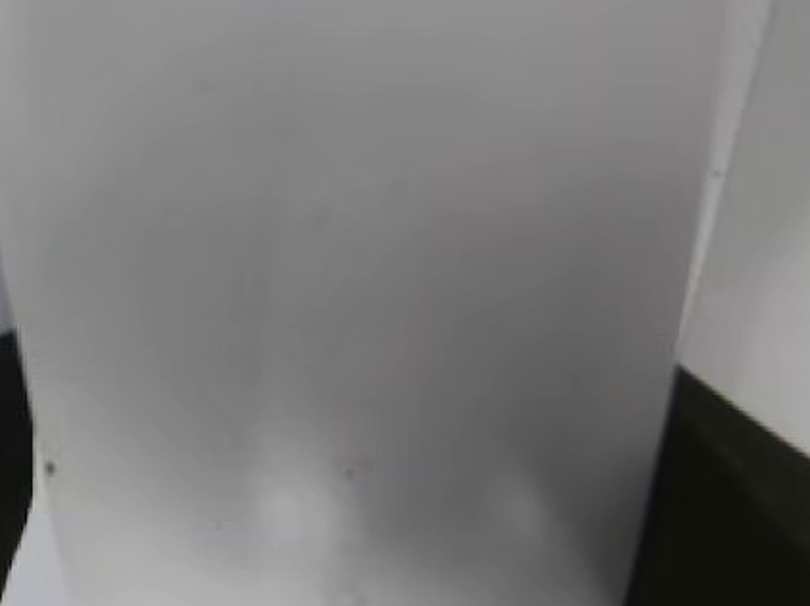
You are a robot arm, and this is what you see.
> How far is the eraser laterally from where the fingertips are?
Right: 4 mm.
